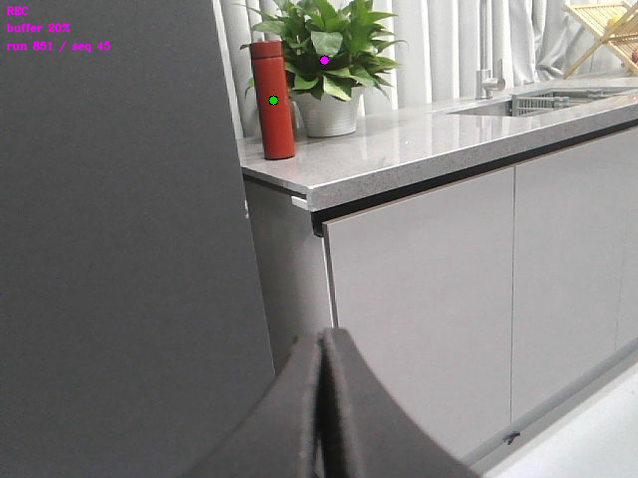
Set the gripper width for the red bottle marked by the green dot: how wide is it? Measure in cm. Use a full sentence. The span of the red bottle marked by the green dot from edge to edge is 6 cm.
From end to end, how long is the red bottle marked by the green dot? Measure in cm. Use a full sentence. Judging from the image, the red bottle marked by the green dot is about 23 cm long.
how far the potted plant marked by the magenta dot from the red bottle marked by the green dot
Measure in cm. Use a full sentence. Going straight from the potted plant marked by the magenta dot to the red bottle marked by the green dot covers 19 cm.
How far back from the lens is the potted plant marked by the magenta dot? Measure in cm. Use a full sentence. The depth of the potted plant marked by the magenta dot is 109 cm.
